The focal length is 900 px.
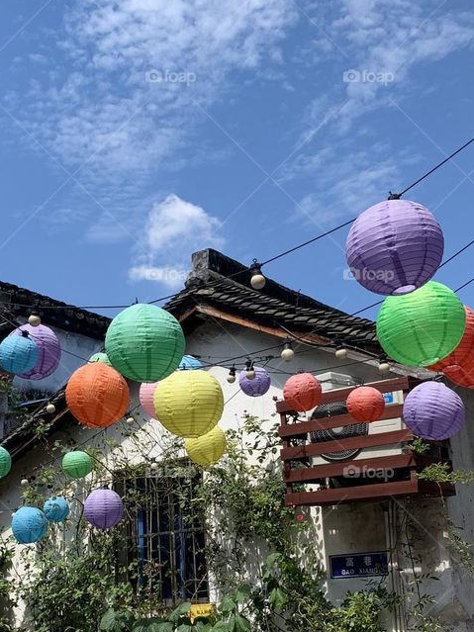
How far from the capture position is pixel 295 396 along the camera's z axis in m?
6.69

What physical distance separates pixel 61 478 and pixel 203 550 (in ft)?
6.11

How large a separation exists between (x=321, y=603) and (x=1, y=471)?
3.28 meters

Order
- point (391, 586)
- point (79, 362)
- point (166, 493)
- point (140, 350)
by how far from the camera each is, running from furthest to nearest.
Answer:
point (79, 362), point (166, 493), point (391, 586), point (140, 350)

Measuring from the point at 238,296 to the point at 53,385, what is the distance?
504 cm

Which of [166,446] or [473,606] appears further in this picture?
[166,446]

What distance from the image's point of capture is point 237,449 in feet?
24.8

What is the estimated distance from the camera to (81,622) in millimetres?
7886

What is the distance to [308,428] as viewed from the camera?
675 centimetres

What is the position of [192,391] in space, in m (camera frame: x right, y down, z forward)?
(-0.29, 0.48, 5.74)

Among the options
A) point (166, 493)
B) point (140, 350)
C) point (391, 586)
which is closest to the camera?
point (140, 350)

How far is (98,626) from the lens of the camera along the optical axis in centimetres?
765

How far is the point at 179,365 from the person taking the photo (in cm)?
603

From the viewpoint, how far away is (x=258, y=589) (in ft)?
22.6

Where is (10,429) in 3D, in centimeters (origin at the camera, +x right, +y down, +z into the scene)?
(-271, 136, 1051)

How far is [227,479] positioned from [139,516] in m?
1.17

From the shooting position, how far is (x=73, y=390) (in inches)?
238

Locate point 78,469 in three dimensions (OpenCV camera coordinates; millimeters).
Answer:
(-1356, 1314, 7557)

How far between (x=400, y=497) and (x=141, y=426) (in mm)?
2771

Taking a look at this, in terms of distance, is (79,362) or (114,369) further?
(79,362)

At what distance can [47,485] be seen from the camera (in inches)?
342

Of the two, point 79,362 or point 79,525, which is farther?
point 79,362

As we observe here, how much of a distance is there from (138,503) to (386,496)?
2686 millimetres
